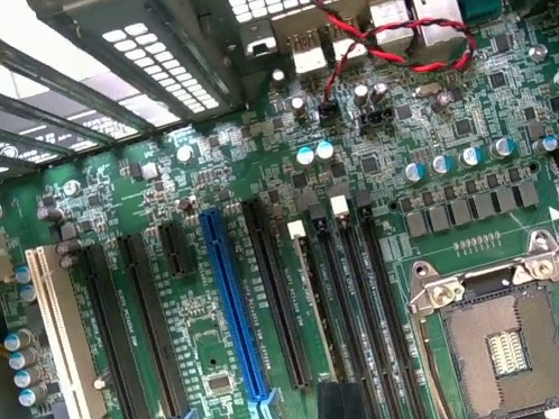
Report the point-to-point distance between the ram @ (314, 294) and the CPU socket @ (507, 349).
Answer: approx 93 millimetres
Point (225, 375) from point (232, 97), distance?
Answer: Best guess: 129 millimetres.
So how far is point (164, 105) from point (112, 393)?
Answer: I'd say 141 millimetres.
